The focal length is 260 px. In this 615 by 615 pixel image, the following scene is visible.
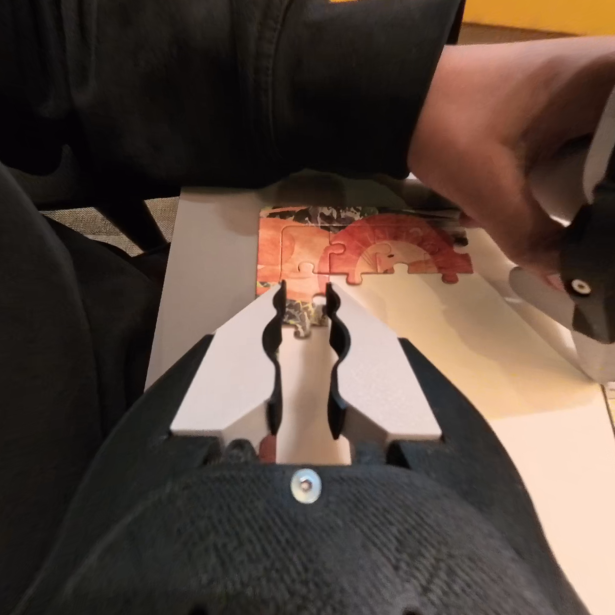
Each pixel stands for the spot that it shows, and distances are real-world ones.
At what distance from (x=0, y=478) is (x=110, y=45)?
0.721 feet

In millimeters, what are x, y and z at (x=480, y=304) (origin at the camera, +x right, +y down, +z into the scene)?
(110, -2, 163)

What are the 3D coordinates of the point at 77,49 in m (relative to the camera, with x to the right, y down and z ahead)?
(-0.136, -0.153, 0.153)

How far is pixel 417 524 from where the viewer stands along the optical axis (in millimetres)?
45

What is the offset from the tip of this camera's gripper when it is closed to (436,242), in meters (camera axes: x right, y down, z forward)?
(0.087, -0.029, 0.021)

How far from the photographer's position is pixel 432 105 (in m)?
0.112

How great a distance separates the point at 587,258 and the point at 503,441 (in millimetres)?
110

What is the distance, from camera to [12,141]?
0.180 metres

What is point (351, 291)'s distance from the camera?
6.56 inches

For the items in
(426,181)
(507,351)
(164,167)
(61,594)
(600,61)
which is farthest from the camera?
(164,167)

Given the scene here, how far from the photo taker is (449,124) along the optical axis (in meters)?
0.110

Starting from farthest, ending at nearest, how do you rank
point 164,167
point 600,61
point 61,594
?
point 164,167
point 600,61
point 61,594

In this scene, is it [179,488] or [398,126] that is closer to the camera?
[179,488]

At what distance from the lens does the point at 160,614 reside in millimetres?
36

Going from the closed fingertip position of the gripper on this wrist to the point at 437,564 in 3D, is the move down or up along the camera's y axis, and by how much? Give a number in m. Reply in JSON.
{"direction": "down", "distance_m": 0.055}

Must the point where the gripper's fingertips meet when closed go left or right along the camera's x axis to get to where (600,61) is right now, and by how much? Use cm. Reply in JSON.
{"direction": "right", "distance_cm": 9.9}

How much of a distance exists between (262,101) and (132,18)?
8.9 cm

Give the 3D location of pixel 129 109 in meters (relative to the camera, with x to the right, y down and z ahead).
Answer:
(-0.110, -0.122, 0.160)

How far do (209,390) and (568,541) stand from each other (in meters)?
0.196

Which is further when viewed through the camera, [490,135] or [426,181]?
[426,181]

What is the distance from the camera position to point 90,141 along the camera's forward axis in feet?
0.573

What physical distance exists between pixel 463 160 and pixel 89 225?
127.9 cm

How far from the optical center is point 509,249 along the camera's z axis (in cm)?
11.3

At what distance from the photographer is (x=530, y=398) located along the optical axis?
149 mm

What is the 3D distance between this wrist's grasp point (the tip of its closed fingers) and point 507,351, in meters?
0.128

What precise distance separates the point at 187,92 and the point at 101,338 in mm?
153

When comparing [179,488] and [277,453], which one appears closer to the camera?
[179,488]
